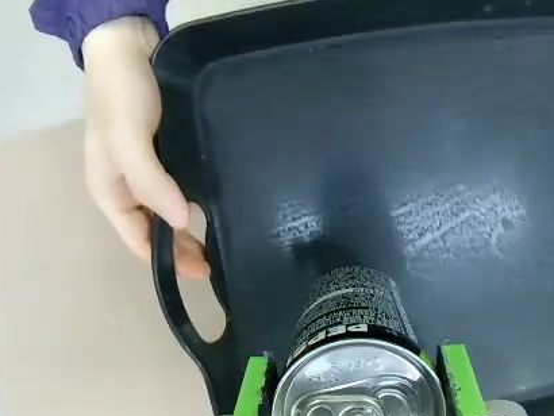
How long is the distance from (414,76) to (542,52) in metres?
0.085

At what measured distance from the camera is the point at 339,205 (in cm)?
28.5

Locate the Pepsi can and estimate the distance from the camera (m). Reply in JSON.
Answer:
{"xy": [358, 413], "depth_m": 0.121}

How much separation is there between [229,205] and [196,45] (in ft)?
0.318

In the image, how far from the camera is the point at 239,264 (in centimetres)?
29.7

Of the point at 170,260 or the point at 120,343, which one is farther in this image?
the point at 120,343

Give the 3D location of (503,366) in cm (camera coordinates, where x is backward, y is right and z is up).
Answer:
(-28.2, 14.6, -10.2)

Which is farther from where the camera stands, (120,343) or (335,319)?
(120,343)

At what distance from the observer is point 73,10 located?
0.841 ft

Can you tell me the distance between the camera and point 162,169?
0.244 m

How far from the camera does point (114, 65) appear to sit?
9.61 inches

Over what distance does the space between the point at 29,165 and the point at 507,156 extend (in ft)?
1.623

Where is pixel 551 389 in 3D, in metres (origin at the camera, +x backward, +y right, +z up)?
(-0.279, 0.185, -0.121)

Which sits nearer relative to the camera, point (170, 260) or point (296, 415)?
point (296, 415)

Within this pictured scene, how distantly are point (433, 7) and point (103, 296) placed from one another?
442 millimetres

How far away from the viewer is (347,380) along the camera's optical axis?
0.124 metres

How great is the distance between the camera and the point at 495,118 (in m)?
0.269

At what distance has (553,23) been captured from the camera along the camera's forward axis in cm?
25.8
